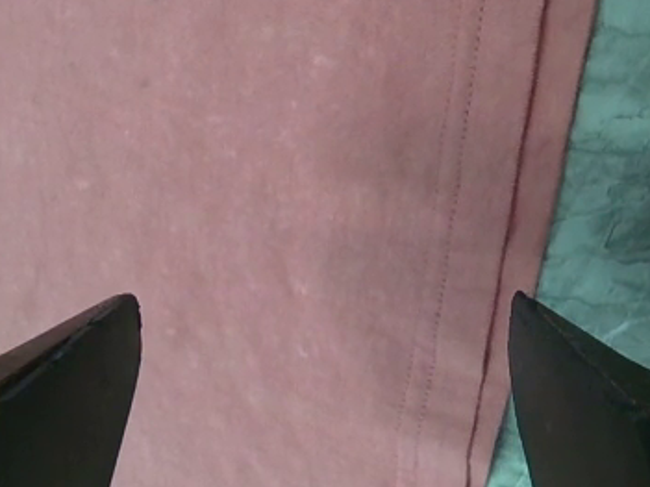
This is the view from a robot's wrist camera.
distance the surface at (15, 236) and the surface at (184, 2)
102 millimeters

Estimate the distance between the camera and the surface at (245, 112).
201 millimeters

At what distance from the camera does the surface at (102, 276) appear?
238 millimeters

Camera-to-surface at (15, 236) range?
243 millimeters

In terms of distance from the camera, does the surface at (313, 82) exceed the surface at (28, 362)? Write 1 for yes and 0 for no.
1

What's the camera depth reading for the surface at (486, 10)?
171 millimeters

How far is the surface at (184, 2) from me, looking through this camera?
195 millimeters

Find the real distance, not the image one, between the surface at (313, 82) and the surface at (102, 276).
99 millimeters

